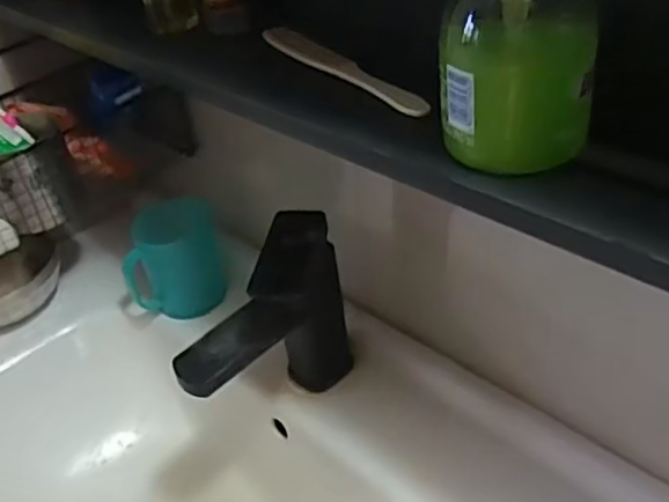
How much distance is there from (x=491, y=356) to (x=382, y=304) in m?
0.118

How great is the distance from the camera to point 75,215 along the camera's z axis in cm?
70.6

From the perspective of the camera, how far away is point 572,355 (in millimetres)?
550

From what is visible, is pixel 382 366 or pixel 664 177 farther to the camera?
pixel 382 366

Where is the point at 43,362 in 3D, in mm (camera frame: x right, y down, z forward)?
(-291, 112, 713)

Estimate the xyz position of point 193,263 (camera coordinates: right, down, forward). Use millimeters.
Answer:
(-143, 12, 726)

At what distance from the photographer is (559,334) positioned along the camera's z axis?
22.06 inches

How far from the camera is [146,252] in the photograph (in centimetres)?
70.7

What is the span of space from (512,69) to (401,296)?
1.163 ft

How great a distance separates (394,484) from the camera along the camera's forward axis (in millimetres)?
566

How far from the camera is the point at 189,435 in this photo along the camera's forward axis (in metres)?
0.755

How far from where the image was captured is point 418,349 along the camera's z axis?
64.1 centimetres

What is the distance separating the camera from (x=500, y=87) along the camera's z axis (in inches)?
13.10

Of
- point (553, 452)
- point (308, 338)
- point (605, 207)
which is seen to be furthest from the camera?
point (308, 338)

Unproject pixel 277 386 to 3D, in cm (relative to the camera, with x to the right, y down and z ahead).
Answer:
(-5.2, 12.4, 65.3)

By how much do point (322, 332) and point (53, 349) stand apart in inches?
11.66

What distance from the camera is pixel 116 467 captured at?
734 millimetres

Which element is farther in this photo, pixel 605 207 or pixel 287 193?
pixel 287 193

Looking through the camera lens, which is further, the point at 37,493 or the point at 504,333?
the point at 37,493

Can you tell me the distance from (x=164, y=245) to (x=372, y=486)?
30.8 centimetres

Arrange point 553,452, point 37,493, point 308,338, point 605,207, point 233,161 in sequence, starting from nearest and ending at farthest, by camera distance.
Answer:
point 605,207
point 553,452
point 308,338
point 37,493
point 233,161

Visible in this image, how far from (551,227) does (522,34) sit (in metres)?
0.090

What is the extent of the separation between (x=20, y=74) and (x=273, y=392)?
43.6 centimetres
